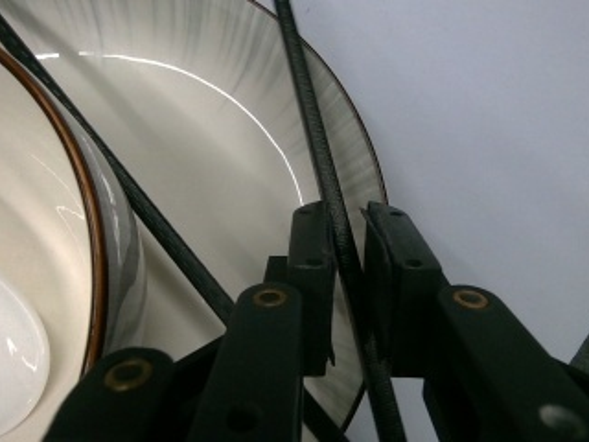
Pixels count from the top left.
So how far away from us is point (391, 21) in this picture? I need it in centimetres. 15.8
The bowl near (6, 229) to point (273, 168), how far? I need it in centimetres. 8.0
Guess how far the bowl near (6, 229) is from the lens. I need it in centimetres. 11.8
